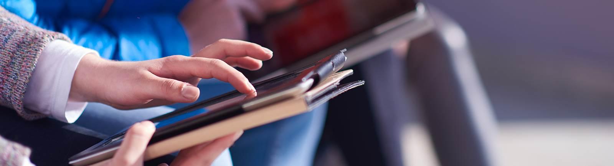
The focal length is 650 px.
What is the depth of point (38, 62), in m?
0.577
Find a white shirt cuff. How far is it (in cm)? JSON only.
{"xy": [56, 81], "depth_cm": 58.6}
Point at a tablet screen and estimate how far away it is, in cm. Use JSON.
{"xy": [199, 110], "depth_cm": 57.6}
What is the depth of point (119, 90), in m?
0.556
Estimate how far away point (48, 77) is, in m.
0.580
